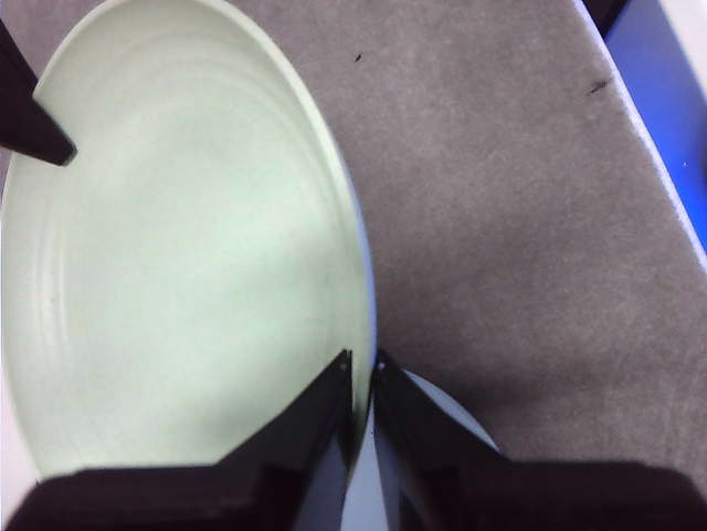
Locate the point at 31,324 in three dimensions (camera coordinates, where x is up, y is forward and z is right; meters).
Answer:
(-0.024, 0.205, -0.134)

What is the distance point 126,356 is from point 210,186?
7.5 cm

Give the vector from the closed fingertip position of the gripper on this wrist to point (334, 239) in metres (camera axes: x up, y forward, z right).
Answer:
(0.034, 0.009, -0.008)

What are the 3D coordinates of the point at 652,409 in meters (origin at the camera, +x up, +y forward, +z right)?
(-0.068, 0.240, 0.138)

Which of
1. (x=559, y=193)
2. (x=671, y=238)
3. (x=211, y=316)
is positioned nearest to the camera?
(x=211, y=316)

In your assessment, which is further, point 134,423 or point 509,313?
point 509,313

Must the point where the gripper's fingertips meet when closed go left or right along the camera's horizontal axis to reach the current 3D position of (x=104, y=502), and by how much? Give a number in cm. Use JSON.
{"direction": "left", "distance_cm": 2.9}

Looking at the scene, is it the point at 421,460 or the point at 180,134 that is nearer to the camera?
the point at 421,460

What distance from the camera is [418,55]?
31.4 cm

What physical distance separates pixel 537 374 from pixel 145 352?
0.20 metres

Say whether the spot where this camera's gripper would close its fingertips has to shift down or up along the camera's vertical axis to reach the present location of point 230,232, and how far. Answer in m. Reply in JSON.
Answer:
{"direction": "up", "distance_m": 0.038}

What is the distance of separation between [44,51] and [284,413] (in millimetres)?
748

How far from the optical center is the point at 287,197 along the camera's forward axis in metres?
0.15

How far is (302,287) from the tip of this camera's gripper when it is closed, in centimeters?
3.3

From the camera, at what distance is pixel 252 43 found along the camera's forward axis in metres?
0.13

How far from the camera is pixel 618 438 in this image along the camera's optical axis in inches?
9.80

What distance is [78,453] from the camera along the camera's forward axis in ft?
0.60

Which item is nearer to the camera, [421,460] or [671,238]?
[421,460]

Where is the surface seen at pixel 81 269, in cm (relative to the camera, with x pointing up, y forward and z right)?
(-0.1, 20.3, -11.3)

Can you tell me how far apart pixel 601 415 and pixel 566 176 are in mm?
123

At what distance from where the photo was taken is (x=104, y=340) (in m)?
0.20

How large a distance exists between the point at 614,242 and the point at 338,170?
192mm

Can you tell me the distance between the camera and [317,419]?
8.4cm

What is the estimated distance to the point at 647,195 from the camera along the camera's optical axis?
0.789ft

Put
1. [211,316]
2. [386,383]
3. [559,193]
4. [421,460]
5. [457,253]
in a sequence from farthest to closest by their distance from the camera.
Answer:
1. [457,253]
2. [559,193]
3. [211,316]
4. [386,383]
5. [421,460]

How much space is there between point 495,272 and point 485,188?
0.160ft

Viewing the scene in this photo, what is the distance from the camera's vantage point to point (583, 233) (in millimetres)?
258
